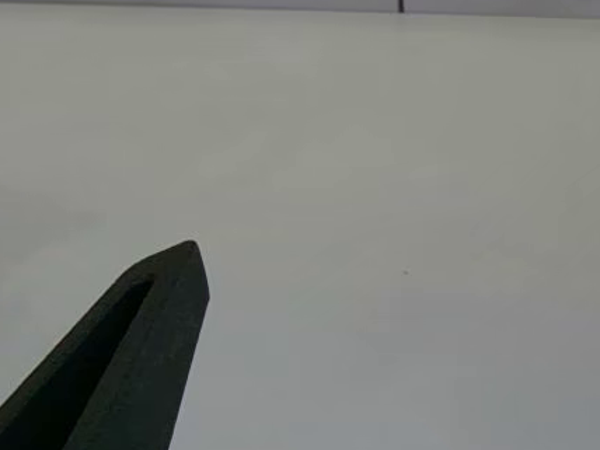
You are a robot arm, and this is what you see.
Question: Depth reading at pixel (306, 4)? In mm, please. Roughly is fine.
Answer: around 675 mm

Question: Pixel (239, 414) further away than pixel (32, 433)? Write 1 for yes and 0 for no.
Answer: 1

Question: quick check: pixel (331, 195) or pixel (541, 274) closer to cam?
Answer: pixel (541, 274)

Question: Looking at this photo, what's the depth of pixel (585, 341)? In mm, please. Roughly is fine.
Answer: around 386 mm

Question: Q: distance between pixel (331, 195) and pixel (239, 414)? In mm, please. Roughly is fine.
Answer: around 155 mm

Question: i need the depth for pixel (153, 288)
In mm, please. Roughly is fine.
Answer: around 115 mm

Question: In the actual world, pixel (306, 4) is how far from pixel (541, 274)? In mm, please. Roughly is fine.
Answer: around 326 mm

